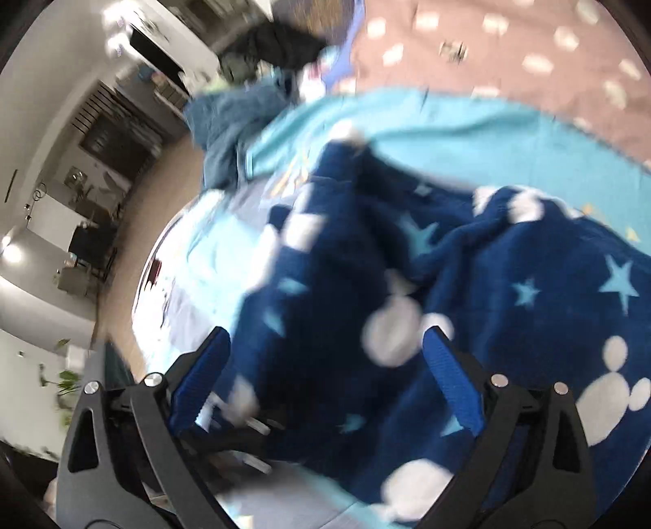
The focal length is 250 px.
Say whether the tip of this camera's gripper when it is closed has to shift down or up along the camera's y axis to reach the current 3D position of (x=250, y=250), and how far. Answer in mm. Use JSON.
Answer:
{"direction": "up", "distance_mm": 57}

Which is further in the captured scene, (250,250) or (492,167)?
(250,250)

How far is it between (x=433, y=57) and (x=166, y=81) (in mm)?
4225

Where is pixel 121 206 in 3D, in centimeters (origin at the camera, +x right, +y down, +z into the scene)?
(-390.2, -102.1, 349.0)

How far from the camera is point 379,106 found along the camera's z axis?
1.461 feet

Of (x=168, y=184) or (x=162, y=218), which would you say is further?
(x=168, y=184)

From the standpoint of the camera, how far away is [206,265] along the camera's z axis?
1.989ft

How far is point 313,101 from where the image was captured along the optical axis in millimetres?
570

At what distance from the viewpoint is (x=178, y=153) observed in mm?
3129

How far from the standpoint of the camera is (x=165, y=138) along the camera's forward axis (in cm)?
355.3

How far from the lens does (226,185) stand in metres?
0.729

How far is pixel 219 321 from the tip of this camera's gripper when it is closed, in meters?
0.462

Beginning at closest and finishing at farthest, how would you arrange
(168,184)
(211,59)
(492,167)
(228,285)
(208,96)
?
(492,167)
(228,285)
(208,96)
(211,59)
(168,184)

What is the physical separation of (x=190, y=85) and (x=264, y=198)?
9.133 ft

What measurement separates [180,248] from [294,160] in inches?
18.12

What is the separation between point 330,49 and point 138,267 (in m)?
2.760

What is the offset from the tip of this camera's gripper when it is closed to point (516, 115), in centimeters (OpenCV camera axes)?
(33.2, -28.9, 15.3)

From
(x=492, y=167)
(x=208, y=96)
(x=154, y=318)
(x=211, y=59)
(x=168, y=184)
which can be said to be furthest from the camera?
(x=168, y=184)

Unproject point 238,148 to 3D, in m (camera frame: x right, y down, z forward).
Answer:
(-0.252, -0.322, 0.641)

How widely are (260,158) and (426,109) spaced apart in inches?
17.98

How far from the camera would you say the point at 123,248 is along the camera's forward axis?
2831 millimetres

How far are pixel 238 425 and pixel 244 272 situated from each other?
0.427m

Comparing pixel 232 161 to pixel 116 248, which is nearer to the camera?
pixel 232 161

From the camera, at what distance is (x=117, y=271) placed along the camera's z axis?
8.776 feet

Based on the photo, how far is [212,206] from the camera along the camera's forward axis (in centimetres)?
76.1

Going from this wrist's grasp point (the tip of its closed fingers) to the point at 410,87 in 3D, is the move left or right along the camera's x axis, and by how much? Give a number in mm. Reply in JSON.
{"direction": "right", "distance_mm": 178}

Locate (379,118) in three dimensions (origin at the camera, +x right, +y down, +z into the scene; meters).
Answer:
(0.109, -0.285, 0.436)
